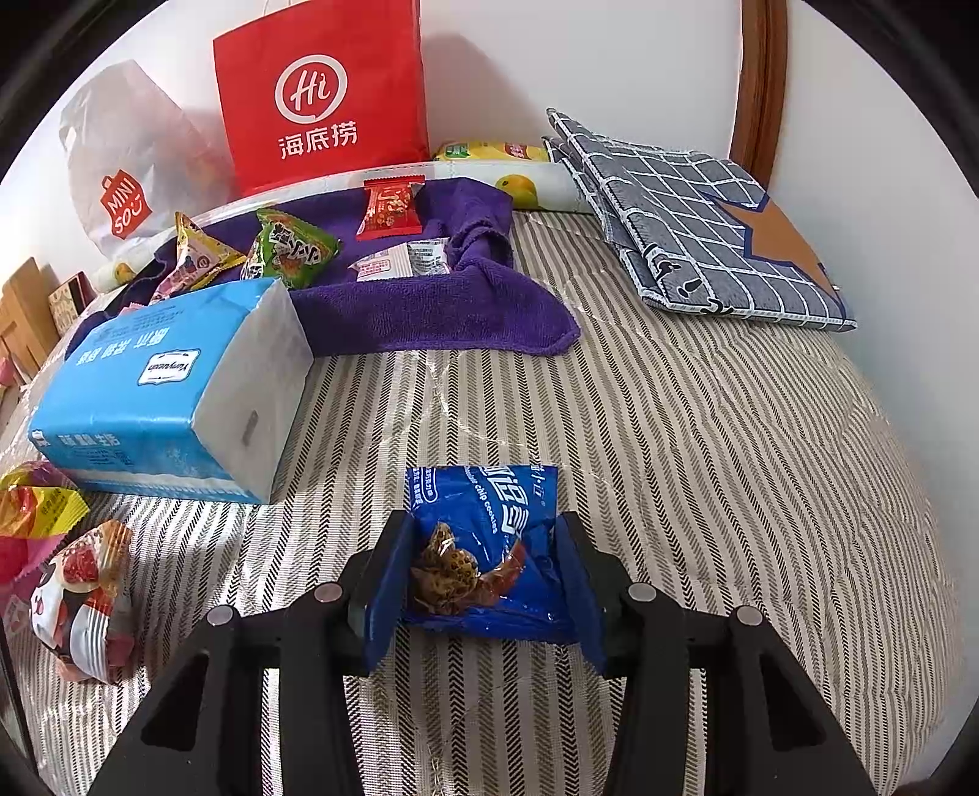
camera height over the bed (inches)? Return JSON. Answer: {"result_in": 4.7}
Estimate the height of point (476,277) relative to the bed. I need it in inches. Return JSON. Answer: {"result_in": 1.4}
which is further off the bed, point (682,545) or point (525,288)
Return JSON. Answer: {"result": "point (525,288)"}
